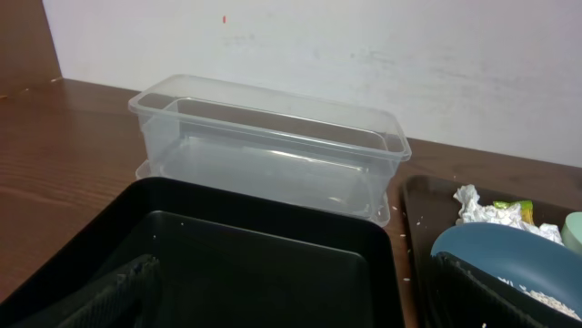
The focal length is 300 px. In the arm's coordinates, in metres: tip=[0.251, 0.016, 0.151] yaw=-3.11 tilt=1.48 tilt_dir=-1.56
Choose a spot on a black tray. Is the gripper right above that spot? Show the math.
Black tray: pixel (271, 264)
Going straight down, the gripper lands: below the picture
Gap right in the picture ≈ 0.005 m
Gap up in the picture ≈ 0.135 m
Picture right, in the arm's axes = (cos(yaw), sin(yaw)) = (cos(-3.11), sin(-3.11)) = (-1.000, -0.032)
Picture up, in the arm's axes = (-sin(yaw), cos(yaw)) = (0.032, -1.000)
Move = gap right * picture right + gap up * picture up = 0.005 * (-1.000, -0.032) + 0.135 * (0.032, -1.000) = (-0.001, -0.135) m
Target = tip + move = (0.251, 0.016) + (-0.001, -0.135) = (0.250, -0.119) m
Length of the move = sqrt((-0.001)^2 + (-0.135)^2) = 0.135 m
Lined up (within 0.02 m)? 0.135 >= 0.02, so no
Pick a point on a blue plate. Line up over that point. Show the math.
Blue plate: pixel (516, 255)
Going straight down, the gripper lands: below the picture
Gap right in the picture ≈ 0.266 m
Gap up in the picture ≈ 0.154 m
Picture right, in the arm's axes = (cos(yaw), sin(yaw)) = (cos(-3.11), sin(-3.11)) = (-1.000, -0.032)
Picture up, in the arm's axes = (-sin(yaw), cos(yaw)) = (0.032, -1.000)
Move = gap right * picture right + gap up * picture up = 0.266 * (-1.000, -0.032) + 0.154 * (0.032, -1.000) = (-0.261, -0.163) m
Target = tip + move = (0.251, 0.016) + (-0.261, -0.163) = (-0.010, -0.147) m
Length of the move = sqrt((-0.261)^2 + (-0.163)^2) = 0.308 m
Lined up to begin with (within 0.02 m)? 0.308 >= 0.02, so no
